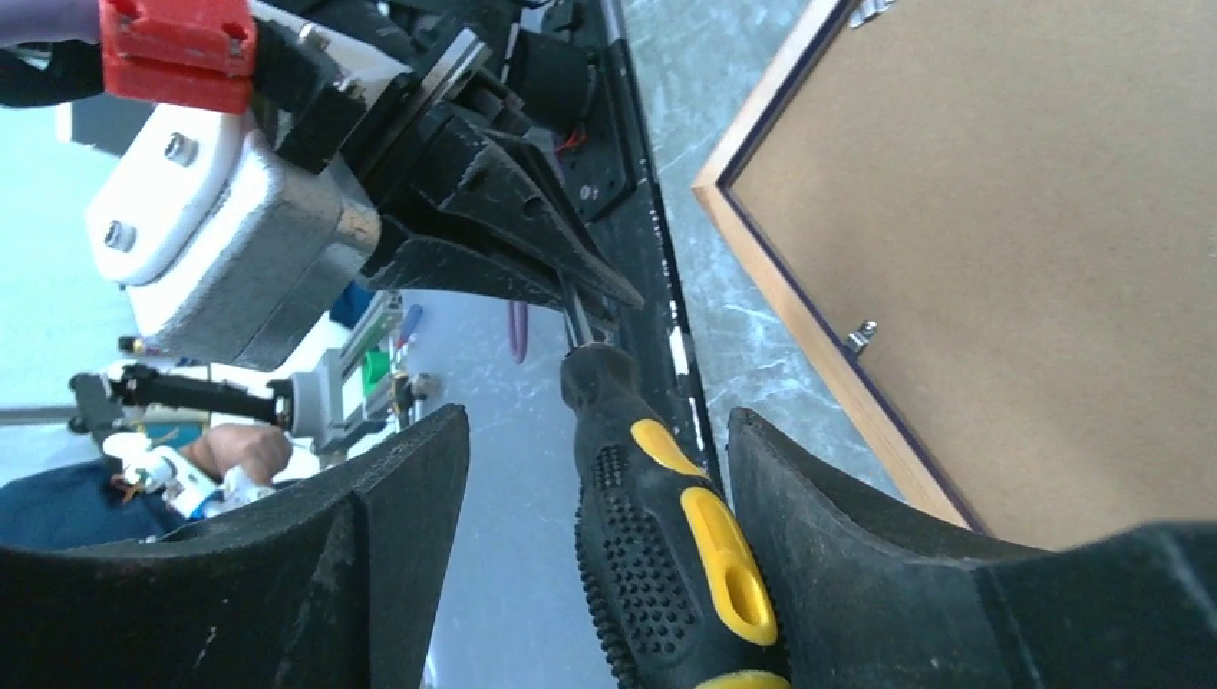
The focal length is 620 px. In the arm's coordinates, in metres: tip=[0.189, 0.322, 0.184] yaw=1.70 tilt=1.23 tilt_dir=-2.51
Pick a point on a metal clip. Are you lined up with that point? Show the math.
Metal clip: at (860, 338)
Spot straight below the gripper: (939, 415)
Error right in the picture ≈ -0.032 m
Error up in the picture ≈ 0.033 m
Picture right, in the arm's axes = (cos(yaw), sin(yaw)) = (cos(1.70), sin(1.70)) = (-0.129, 0.992)
Picture up, in the arm's axes = (-sin(yaw), cos(yaw)) = (-0.992, -0.129)
Move = error right × picture right + error up × picture up = -0.032 × (-0.129, 0.992) + 0.033 × (-0.992, -0.129) = (-0.029, -0.036) m
Goal = tip + move = (0.189, 0.322) + (-0.029, -0.036) = (0.160, 0.286) m
Distance to move = √((-0.029)² + (-0.036)²) = 0.046 m
Lined up (within 0.02 m)? 0.046 ≥ 0.02, so no
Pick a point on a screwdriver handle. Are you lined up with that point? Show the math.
Screwdriver handle: at (673, 584)
Spot straight below the gripper: (939, 415)
Error right in the picture ≈ 0.052 m (as if seen from straight overhead; perspective puts the point's pixel left of the landing spot)
Error up in the picture ≈ -0.024 m
Picture right, in the arm's axes = (cos(yaw), sin(yaw)) = (cos(1.70), sin(1.70)) = (-0.129, 0.992)
Picture up, in the arm's axes = (-sin(yaw), cos(yaw)) = (-0.992, -0.129)
Move = error right × picture right + error up × picture up = 0.052 × (-0.129, 0.992) + (-0.024) × (-0.992, -0.129) = (0.017, 0.055) m
Goal = tip + move = (0.189, 0.322) + (0.017, 0.055) = (0.206, 0.377) m
Distance to move = √(0.017² + 0.055²) = 0.058 m
Lined up (within 0.02 m)? 0.058 ≥ 0.02, so no
